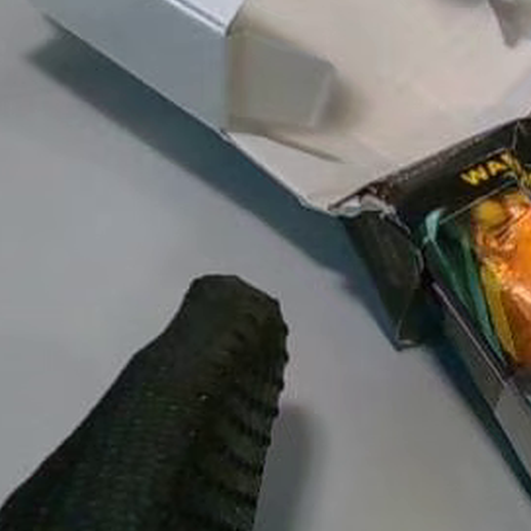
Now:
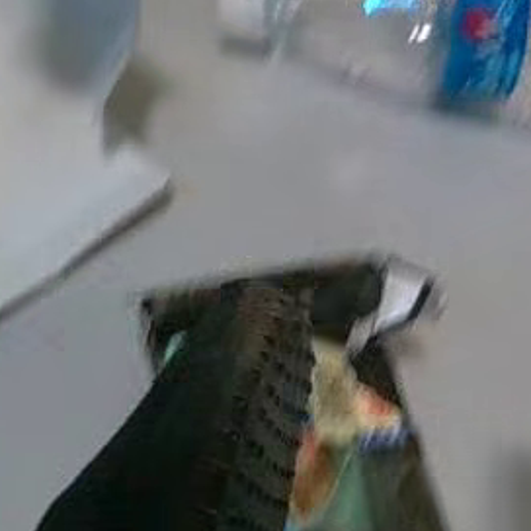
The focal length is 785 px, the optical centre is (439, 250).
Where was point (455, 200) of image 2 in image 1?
out of view
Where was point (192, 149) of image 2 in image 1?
out of view
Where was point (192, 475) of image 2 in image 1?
on the gripper
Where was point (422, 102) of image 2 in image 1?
out of view
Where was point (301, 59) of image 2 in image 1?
out of view
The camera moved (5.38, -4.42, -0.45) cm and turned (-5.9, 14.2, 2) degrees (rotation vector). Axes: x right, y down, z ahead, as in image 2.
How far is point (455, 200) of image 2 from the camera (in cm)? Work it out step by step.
In image 1: out of view, so can't triangulate
Depth ≈ 23.2 cm
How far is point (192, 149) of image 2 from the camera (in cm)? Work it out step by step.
In image 1: out of view, so can't triangulate
Depth ≈ 21.4 cm
